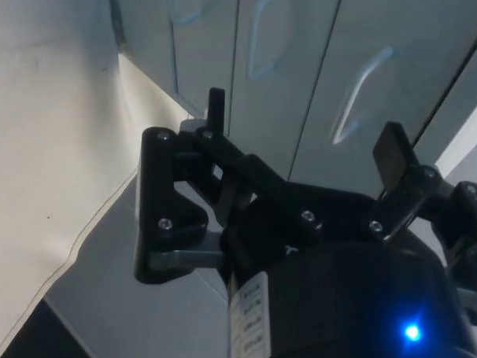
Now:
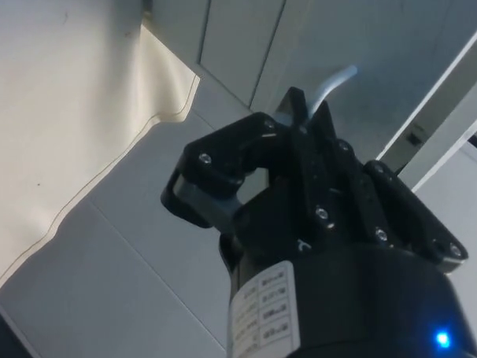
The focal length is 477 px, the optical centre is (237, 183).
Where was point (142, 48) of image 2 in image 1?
[125, 77]
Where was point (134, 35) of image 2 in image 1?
[113, 68]
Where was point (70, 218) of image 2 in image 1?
[113, 222]
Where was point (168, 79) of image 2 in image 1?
[161, 100]
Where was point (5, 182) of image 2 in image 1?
[13, 221]
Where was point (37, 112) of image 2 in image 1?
[29, 154]
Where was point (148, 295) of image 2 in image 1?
[191, 293]
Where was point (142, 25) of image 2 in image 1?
[120, 55]
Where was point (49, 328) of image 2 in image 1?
[104, 329]
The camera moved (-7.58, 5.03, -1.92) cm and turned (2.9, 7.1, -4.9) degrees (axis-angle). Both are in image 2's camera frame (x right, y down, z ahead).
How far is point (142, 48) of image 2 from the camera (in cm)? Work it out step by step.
In image 1: (125, 77)
Lens distortion: small
With the camera's turn undone = (125, 77) rotated by (-2.9, -7.1, 4.9) degrees = (71, 87)
Parallax in x = 71 − 142 = -71 px
Pixels from centre = 71 − 237 = -166 px
Depth = (focal length × move right − pixels from centre × move ahead) ÷ parallax = (477 × (-7.58) − (-166) × (-1.92)) ÷ (-71) = (-3615.66 − 318.72) ÷ (-71) = -3934.38 ÷ (-71) = 55.4 cm
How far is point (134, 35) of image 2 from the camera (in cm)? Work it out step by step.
In image 1: (113, 68)
Lens distortion: small
With the camera's turn undone = (113, 68) rotated by (-2.9, -7.1, 4.9) degrees = (59, 76)
Parallax in x = 59 − 134 = -75 px
Pixels from centre = 59 − 237 = -178 px
Depth = (focal length × move right − pixels from centre × move ahead) ÷ parallax = (477 × (-7.58) − (-178) × (-1.92)) ÷ (-75) = (-3615.66 − 341.76) ÷ (-75) = -3957.42 ÷ (-75) = 52.8 cm
